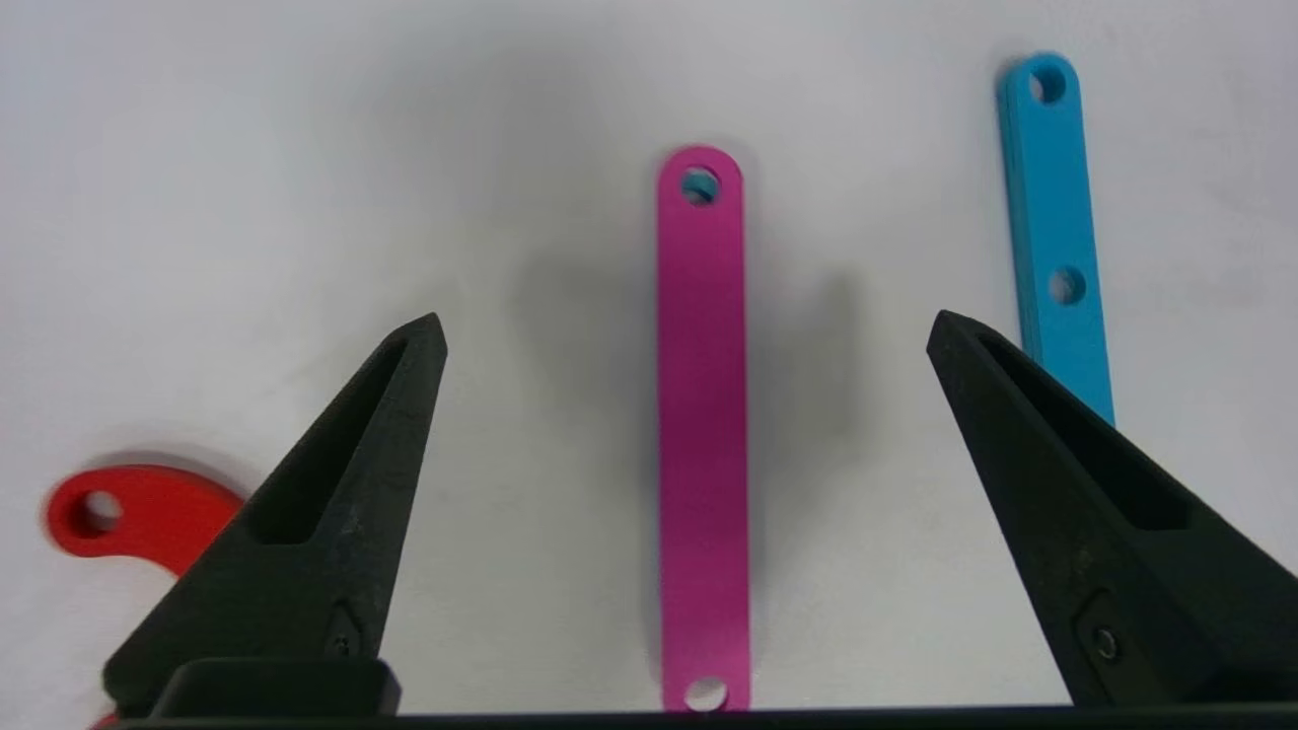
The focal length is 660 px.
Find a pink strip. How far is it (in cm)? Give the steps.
Pixel: (701, 229)
Edge pixels: (698, 147), (706, 677)
Size in pixels = sqrt((706 - 698)^2 + (677 - 147)^2) = 530 px
True size ≈ 11.9 cm
Depth = focal length * true size / size in pixels = 660 * 11.9 / 530 = 14.8 cm
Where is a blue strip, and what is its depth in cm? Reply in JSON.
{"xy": [1042, 145], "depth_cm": 16.3}
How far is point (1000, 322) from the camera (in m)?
0.17
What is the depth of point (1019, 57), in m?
0.17
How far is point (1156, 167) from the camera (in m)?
0.18
